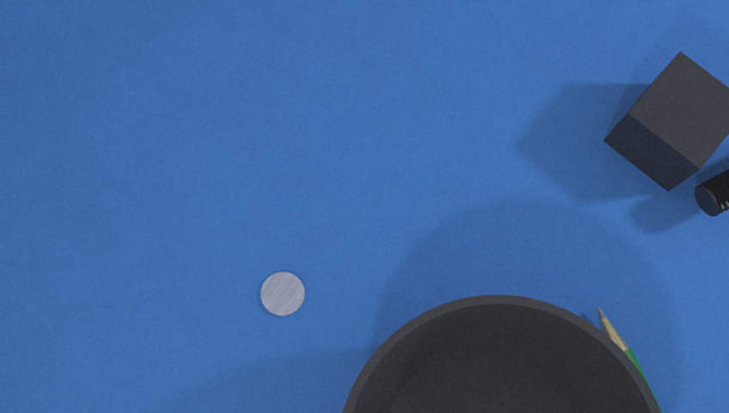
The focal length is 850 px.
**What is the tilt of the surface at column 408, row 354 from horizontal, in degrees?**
71

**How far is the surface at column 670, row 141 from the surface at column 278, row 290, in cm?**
23

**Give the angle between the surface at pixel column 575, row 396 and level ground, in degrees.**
63

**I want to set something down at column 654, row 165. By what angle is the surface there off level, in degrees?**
90

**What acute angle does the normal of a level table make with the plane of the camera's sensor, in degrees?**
76

